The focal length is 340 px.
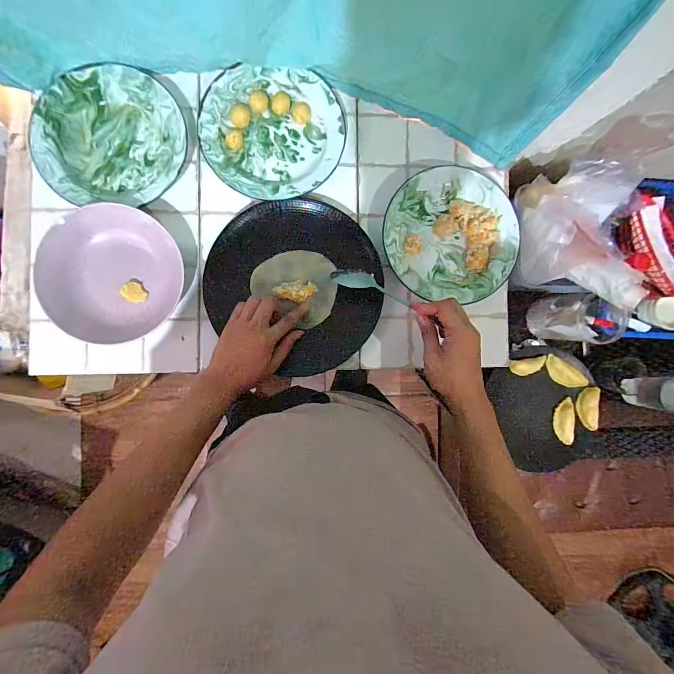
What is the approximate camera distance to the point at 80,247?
1.594ft

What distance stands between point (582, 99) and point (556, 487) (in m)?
1.127

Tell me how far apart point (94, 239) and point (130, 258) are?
50mm

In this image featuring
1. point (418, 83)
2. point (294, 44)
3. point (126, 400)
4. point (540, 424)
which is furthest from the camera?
point (126, 400)

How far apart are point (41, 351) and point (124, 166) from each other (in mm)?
307

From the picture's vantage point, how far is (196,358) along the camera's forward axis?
0.528 m

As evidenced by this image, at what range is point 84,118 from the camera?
520mm

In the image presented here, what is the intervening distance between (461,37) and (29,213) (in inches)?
26.06

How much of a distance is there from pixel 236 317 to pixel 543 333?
61.0 centimetres

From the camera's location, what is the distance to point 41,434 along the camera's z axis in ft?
4.234

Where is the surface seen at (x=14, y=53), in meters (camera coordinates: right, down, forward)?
(-0.416, -0.365, 0.443)

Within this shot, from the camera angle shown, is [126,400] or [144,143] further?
[126,400]

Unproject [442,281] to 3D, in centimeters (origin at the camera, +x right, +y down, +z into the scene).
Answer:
(17.2, -9.0, 55.9)

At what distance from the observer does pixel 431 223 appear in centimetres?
55.9

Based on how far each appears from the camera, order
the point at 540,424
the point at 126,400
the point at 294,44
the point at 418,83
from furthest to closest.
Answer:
the point at 126,400 → the point at 540,424 → the point at 418,83 → the point at 294,44

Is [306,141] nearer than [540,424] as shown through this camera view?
Yes

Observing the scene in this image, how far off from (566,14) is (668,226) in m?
0.542

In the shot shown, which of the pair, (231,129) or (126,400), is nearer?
(231,129)

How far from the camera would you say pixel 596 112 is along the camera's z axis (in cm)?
52.2

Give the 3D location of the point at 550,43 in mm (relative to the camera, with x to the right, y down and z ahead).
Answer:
(249, -341, 400)

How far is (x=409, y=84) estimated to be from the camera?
0.512m

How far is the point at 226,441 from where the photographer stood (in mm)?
368

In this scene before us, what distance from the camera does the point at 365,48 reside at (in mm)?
472
